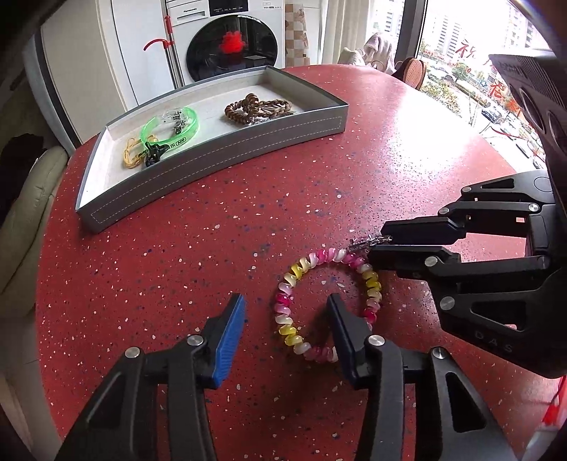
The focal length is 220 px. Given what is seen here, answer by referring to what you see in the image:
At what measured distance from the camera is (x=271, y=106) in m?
0.229

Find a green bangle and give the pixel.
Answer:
(170, 128)

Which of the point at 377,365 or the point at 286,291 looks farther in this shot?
the point at 286,291

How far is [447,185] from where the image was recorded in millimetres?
184

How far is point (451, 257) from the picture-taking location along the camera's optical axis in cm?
8.9

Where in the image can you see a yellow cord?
(129, 156)

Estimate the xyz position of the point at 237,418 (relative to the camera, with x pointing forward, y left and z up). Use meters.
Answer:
(0.092, 0.027, -0.099)

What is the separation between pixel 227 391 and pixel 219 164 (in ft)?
0.575

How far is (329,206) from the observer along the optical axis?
6.49 inches

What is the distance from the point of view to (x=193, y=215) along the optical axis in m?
0.162

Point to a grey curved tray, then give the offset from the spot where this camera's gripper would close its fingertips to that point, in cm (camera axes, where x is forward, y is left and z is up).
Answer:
(213, 163), offset (4.5, 6.3, 10.4)

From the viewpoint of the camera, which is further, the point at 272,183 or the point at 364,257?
the point at 272,183

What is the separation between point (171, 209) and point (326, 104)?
20.6 cm

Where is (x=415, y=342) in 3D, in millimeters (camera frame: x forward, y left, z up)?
(111, -83, -64)

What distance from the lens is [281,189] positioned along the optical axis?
6.83 inches

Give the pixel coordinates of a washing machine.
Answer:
(230, 39)

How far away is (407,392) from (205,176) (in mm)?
230

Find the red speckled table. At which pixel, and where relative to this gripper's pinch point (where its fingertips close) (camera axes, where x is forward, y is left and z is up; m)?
(177, 266), offset (0.009, 0.076, 0.018)

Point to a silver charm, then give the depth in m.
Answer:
[360,244], 0.144 m

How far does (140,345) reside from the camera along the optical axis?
0.110 metres

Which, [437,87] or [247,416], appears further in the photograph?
[437,87]

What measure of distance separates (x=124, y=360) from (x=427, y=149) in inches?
13.01

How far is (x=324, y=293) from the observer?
13.0cm
